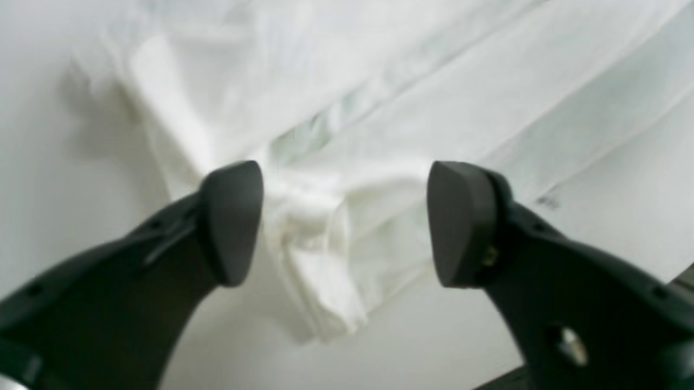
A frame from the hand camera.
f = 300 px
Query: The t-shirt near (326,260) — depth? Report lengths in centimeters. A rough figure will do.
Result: Its depth is about 18 centimeters.
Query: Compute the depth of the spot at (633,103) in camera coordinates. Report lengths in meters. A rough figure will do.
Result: Roughly 0.18 meters from the viewpoint.
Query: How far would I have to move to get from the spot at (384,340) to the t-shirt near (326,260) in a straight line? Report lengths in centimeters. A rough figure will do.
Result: I get 7 centimeters.
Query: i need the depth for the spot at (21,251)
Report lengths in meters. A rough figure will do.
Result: Somewhere near 0.19 meters.
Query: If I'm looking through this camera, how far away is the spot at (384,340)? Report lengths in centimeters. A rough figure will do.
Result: I'd estimate 20 centimeters.
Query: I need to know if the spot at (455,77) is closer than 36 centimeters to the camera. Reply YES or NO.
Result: YES
